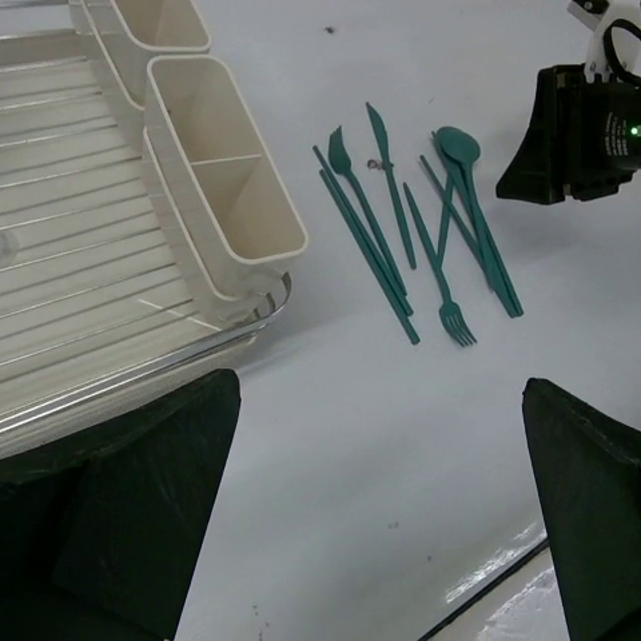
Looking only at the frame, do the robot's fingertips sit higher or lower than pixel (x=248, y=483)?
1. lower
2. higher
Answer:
2
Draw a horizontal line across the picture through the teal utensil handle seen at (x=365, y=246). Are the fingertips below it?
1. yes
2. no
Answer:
1
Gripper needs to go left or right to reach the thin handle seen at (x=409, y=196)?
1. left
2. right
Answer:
2
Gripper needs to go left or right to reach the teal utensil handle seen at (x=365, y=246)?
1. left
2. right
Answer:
1
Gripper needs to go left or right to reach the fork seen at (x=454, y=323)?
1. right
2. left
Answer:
1
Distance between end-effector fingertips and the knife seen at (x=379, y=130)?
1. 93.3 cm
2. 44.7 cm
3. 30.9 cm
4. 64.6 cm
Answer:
2
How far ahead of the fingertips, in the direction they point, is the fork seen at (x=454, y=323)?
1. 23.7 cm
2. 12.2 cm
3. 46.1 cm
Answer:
1
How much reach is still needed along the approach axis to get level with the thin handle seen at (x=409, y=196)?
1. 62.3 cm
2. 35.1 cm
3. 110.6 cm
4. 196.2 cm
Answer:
2
